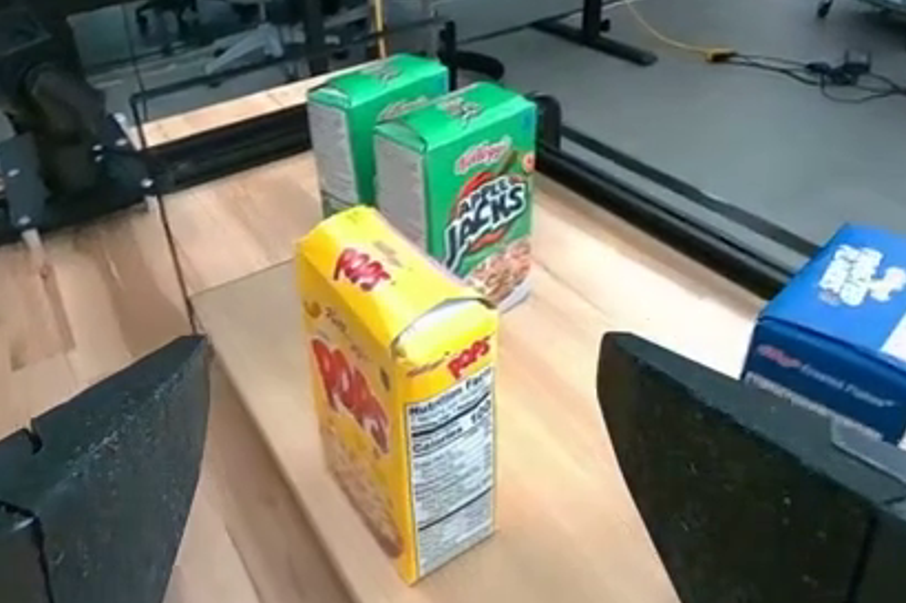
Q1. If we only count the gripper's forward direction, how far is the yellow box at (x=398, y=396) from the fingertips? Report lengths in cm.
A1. 9.4

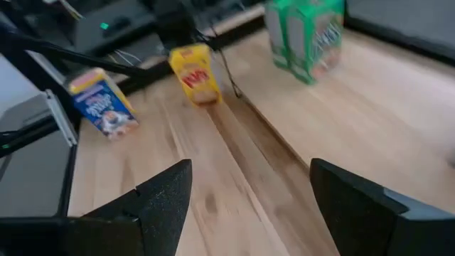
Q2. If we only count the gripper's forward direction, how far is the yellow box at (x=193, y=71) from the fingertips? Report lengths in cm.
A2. 37.8

